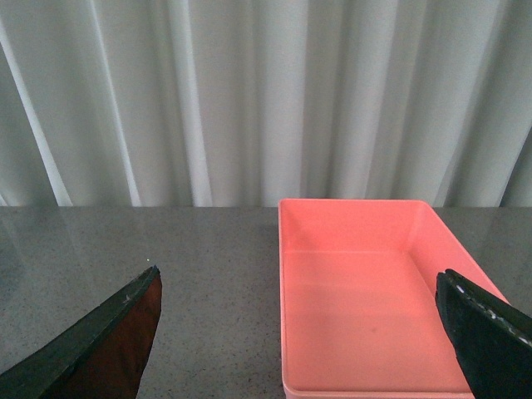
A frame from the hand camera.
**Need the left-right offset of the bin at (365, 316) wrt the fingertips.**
Something like 124 millimetres right.

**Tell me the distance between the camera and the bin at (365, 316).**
Roughly 442 millimetres from the viewpoint.

